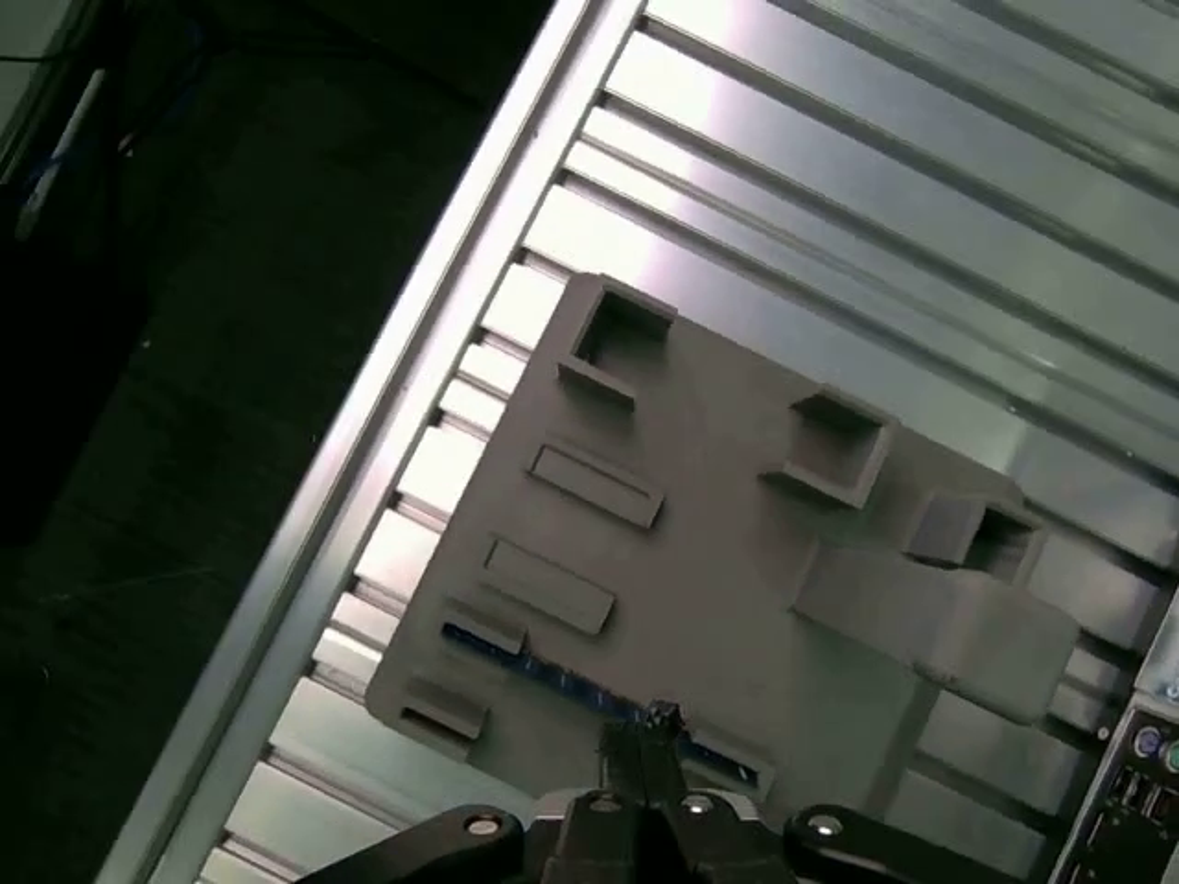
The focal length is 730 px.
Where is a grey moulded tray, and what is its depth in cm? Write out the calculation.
Pixel: (693, 525)
Endpoints: (469, 486), (914, 706)
Span in pixels = √((914 − 469)² + (706 − 486)²) = 496 px
Physical span ≈ 21.0 cm
Depth = focal length × physical span / span in pixels = 730 × 21.0 / 496 = 30.9 cm
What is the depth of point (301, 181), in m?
1.138
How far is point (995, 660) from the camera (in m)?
0.168
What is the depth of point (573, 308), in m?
0.311
